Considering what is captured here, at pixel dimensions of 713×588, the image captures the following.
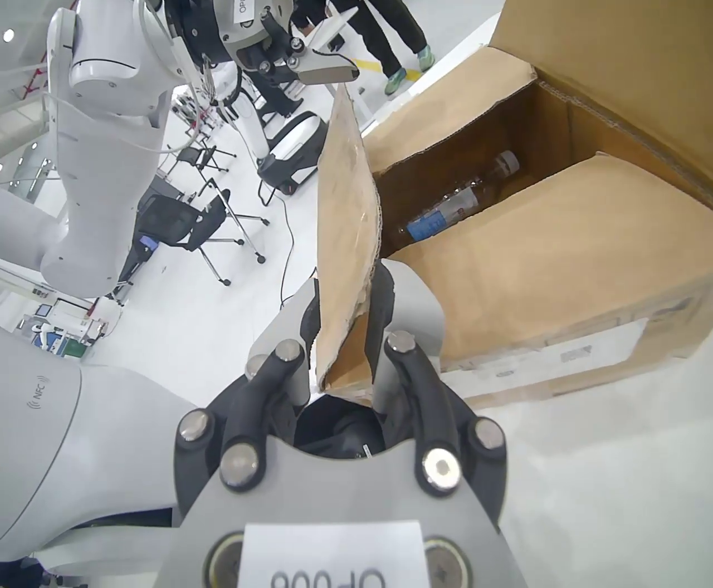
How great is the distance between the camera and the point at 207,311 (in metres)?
2.244

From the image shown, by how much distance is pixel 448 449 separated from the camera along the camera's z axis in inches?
2.40

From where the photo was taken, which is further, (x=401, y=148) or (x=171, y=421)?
(x=171, y=421)

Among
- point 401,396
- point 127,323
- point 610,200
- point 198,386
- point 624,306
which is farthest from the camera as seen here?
point 127,323

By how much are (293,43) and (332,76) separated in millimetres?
39

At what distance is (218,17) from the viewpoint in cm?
20.0

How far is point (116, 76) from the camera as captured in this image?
0.705 feet

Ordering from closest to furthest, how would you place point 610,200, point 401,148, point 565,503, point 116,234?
point 610,200 → point 565,503 → point 401,148 → point 116,234

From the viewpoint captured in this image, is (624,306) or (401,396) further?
(624,306)

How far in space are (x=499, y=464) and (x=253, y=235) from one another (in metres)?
2.625

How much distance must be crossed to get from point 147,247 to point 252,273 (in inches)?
124.26

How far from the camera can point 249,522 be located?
0.166 feet

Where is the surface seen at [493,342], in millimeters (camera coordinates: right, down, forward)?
(80, 30, 138)

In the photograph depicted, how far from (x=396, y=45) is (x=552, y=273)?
303.5 centimetres

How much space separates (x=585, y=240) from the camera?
0.131m

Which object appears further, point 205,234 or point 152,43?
point 205,234

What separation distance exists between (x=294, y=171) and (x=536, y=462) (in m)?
2.380

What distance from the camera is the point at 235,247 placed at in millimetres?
2529

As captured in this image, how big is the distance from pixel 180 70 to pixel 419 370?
31.7 cm

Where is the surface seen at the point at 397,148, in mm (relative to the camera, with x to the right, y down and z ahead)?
(54, -139, 264)

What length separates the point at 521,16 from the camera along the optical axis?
0.215m

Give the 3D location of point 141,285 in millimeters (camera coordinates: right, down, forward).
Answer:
(-2887, -7, 3784)

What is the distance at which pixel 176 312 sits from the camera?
8.525 ft
